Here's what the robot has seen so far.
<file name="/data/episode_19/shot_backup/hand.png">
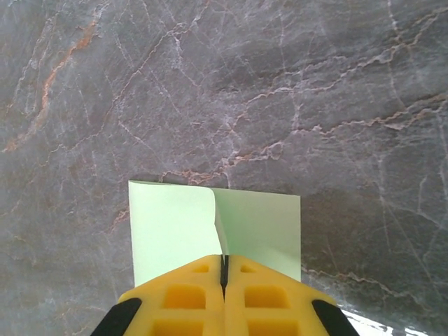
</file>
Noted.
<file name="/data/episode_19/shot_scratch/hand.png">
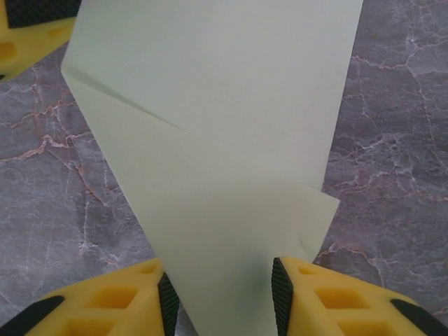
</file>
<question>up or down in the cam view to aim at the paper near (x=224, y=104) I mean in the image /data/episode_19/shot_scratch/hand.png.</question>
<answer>Up.</answer>
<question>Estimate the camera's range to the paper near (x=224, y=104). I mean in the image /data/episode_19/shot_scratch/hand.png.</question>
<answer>About 11.4 cm.</answer>
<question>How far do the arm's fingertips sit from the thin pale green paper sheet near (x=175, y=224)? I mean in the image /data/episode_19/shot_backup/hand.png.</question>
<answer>About 4.6 cm.</answer>
